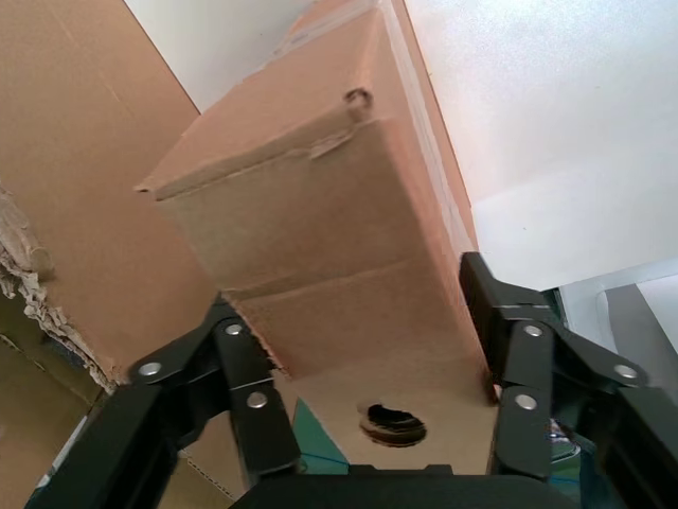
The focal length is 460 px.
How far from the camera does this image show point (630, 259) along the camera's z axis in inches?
16.97

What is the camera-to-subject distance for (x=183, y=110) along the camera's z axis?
0.343m

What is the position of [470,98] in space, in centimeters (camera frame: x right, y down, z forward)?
(9.5, -11.3, 33.1)

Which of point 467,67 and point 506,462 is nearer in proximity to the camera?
point 506,462

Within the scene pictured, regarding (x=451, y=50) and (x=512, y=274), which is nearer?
(x=451, y=50)

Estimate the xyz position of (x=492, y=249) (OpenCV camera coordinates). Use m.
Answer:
(0.146, -0.004, 0.437)

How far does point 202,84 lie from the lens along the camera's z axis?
34.3cm

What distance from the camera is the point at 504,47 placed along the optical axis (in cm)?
30.4

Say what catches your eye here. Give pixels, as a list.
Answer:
- small box [323, 212]

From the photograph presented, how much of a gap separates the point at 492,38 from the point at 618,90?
0.330 ft

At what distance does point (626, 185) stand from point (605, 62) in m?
0.115

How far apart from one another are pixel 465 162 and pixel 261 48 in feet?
0.582

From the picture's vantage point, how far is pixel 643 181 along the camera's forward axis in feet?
1.212

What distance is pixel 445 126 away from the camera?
1.142ft

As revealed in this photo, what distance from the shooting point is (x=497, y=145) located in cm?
35.8

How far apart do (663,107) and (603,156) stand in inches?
1.97

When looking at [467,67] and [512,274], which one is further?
[512,274]

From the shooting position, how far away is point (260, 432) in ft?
0.291
